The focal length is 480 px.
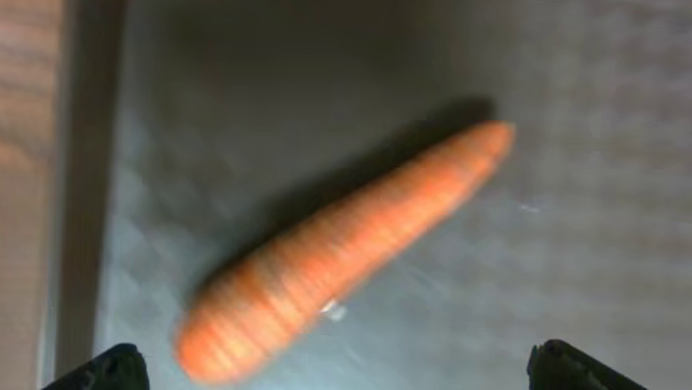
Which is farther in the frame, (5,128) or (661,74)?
(661,74)

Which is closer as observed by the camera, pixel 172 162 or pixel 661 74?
pixel 172 162

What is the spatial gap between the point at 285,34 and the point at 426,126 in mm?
58

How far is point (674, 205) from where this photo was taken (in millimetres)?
192

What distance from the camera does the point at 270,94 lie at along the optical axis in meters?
0.162

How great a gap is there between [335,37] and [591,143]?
0.104 metres

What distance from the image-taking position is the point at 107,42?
153mm

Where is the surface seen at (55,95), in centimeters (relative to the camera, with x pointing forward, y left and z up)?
(15.4, 9.5, 3.2)

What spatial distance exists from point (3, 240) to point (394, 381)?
14.6cm

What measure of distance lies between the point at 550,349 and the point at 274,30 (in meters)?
0.126

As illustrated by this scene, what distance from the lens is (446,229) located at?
0.178 m

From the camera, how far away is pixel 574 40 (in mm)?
177

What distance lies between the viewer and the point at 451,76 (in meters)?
0.171

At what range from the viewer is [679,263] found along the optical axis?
7.68 inches

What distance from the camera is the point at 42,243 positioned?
0.521 feet

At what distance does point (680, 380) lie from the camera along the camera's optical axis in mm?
202

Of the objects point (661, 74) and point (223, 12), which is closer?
point (223, 12)

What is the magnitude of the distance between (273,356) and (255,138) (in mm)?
78

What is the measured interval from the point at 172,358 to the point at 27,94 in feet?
0.330

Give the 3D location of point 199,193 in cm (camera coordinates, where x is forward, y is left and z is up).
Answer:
(16.2, 5.0, 0.1)

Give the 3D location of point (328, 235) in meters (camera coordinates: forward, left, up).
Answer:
(0.149, 0.006, -0.012)
